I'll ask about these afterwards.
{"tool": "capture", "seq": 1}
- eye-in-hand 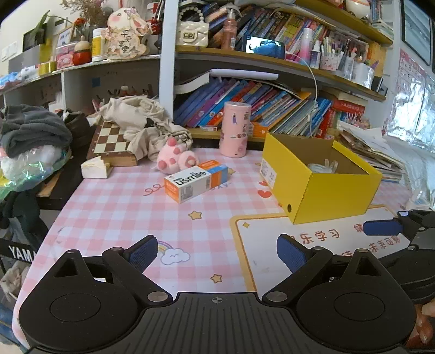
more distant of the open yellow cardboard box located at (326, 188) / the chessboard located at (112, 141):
the chessboard
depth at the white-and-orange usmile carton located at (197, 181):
0.422 m
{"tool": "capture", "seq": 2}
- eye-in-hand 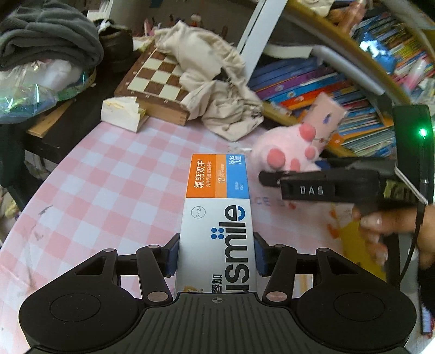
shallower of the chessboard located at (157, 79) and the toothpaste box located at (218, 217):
the toothpaste box
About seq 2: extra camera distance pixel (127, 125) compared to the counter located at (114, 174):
0.059 m
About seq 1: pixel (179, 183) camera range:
0.401 m
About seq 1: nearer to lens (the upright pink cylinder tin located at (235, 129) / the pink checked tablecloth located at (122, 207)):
the pink checked tablecloth
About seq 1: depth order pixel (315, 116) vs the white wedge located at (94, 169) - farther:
pixel (315, 116)
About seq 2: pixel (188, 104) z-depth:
0.298 m
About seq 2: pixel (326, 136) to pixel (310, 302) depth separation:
0.351 m
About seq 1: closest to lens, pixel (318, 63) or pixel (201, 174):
pixel (201, 174)
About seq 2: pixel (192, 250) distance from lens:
0.130 m
